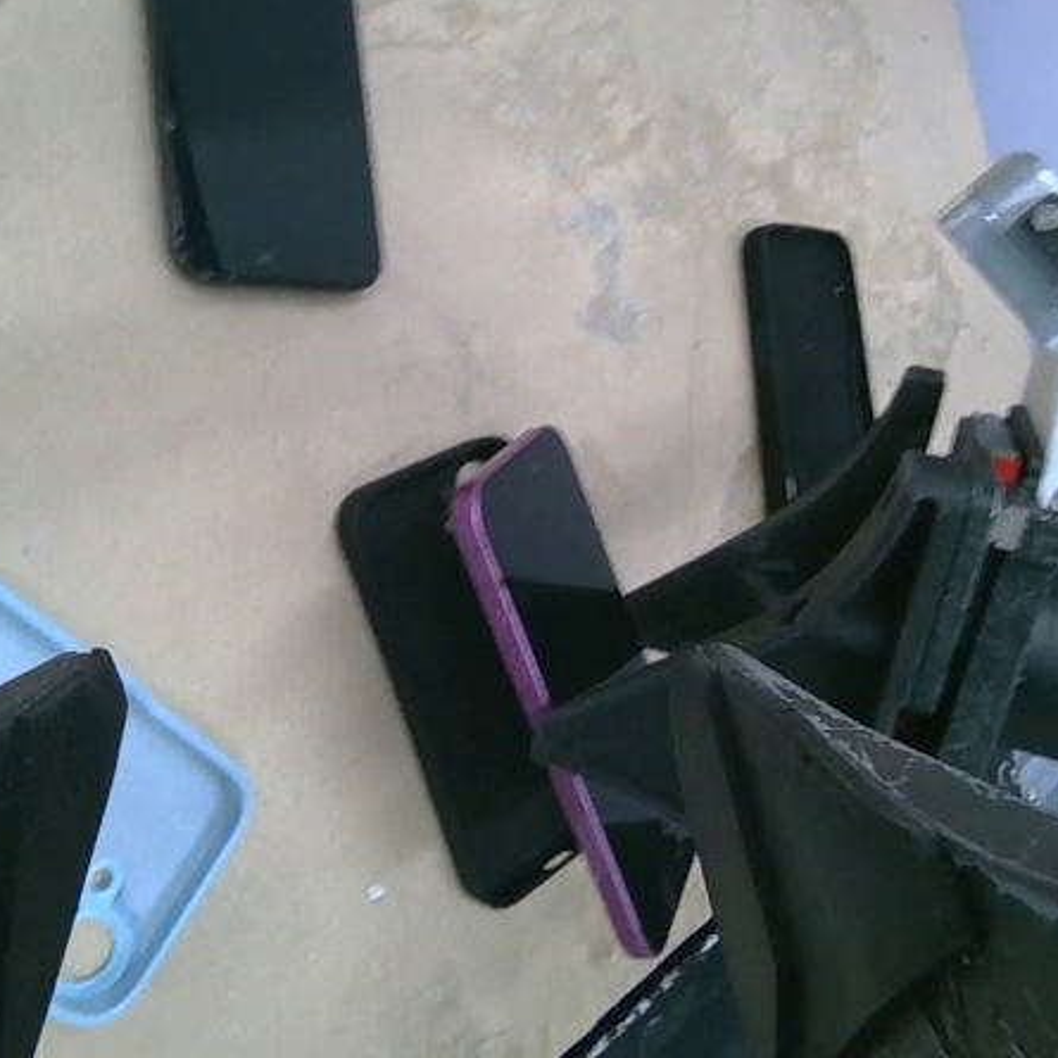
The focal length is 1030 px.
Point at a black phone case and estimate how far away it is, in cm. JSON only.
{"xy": [509, 842], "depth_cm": 35.1}
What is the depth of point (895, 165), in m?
0.537
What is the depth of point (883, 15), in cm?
53.8
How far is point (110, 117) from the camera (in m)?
0.284
